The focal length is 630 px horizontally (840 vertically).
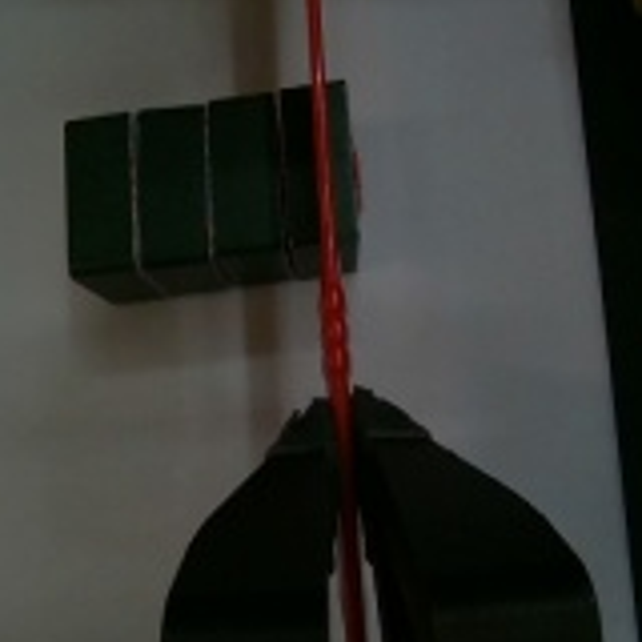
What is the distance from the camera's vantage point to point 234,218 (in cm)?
15.9

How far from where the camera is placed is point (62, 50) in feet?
0.656

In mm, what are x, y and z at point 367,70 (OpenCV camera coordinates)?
(14, -58, 197)

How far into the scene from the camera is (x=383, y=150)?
19.4 cm

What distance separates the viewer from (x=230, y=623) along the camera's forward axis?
2.81 inches

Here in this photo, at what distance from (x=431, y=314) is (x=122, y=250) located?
0.293 ft

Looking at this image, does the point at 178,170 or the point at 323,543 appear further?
the point at 178,170

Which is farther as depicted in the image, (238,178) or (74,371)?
(74,371)

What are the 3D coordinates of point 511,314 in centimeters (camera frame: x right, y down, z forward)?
(5.7, -0.1, 18.8)

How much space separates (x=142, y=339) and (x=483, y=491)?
0.126 meters

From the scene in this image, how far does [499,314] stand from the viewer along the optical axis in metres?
0.188

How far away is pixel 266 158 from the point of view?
6.29 inches

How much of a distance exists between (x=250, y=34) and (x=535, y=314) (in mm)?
109

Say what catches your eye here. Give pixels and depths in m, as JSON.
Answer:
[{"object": "roll", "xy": [194, 186], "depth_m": 0.160}]

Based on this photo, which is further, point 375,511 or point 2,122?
point 2,122

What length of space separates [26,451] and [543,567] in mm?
162

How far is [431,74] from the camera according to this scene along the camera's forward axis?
0.644ft

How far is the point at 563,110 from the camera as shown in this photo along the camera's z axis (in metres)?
0.194
